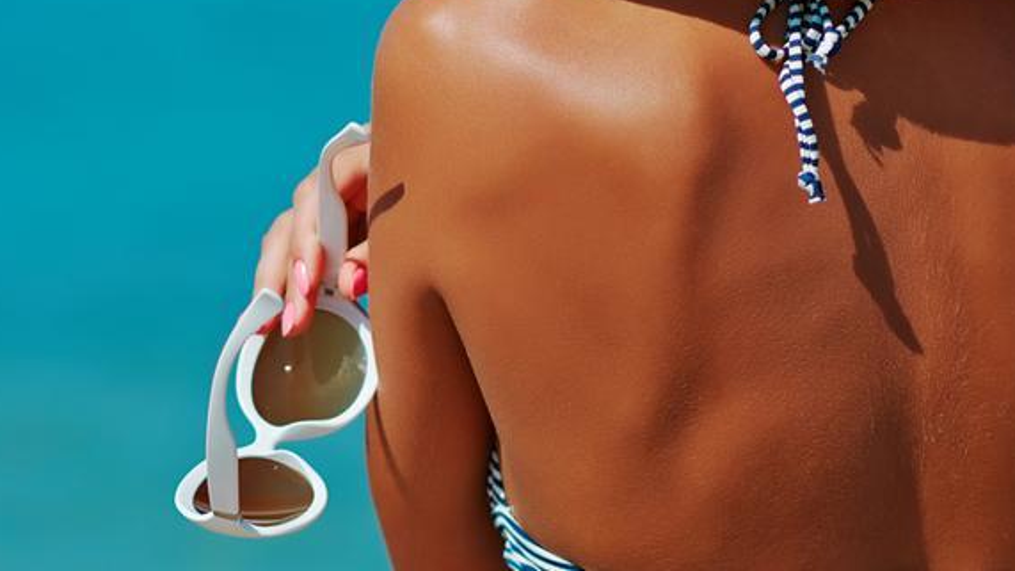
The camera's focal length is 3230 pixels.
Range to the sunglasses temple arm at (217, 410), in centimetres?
about 143.0 cm
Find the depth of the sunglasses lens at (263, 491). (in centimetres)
about 146.5 cm
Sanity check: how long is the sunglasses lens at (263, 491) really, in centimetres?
about 5.2 cm
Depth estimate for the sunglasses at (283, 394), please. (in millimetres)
about 1471 mm
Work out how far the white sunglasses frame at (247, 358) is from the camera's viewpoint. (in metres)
about 1.454 m
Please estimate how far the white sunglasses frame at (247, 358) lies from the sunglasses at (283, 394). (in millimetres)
about 29 mm
